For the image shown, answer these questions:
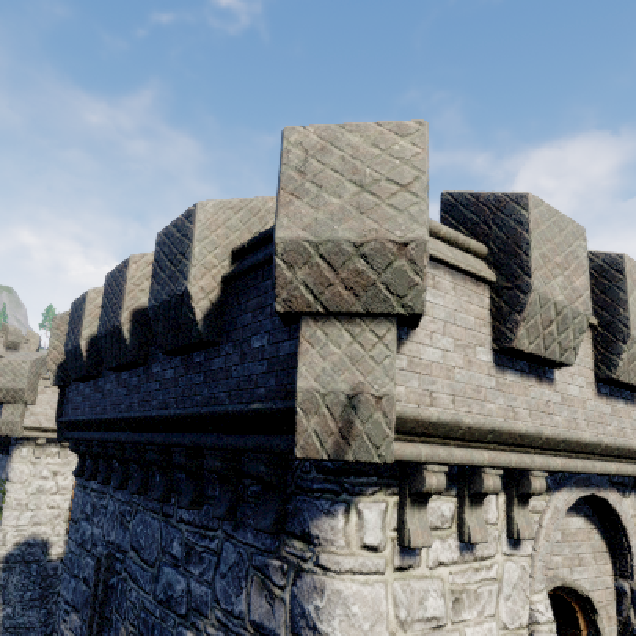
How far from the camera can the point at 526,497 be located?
253 inches

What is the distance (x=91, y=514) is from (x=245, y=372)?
720cm

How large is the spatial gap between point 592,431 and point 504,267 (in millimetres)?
2945

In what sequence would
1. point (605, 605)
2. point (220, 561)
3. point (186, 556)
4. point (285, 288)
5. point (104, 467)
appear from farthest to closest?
point (104, 467)
point (605, 605)
point (186, 556)
point (220, 561)
point (285, 288)

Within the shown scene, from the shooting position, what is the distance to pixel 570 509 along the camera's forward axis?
812cm

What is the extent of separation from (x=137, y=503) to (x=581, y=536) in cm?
741

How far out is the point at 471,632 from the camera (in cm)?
559

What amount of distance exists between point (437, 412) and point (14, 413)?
787 inches

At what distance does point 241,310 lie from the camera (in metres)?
6.01

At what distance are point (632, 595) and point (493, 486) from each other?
4.76 m

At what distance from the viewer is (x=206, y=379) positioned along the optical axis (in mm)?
6354

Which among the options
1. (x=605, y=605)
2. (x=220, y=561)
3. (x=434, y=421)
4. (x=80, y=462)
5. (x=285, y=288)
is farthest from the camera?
(x=80, y=462)

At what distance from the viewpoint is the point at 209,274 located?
631cm

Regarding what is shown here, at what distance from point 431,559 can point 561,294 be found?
11.0 ft

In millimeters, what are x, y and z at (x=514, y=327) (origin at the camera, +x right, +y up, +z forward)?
(2146, -121, 5739)

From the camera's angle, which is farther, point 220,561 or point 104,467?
point 104,467

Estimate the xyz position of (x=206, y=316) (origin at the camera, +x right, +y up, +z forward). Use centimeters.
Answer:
(-140, 1, 617)

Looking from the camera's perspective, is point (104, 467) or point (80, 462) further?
point (80, 462)

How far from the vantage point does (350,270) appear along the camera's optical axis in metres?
4.59

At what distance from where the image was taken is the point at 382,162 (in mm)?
4733

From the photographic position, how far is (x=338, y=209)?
183 inches

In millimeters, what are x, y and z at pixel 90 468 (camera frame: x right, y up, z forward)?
(-5043, -3336, 10559)

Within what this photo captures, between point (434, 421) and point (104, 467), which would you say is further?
point (104, 467)
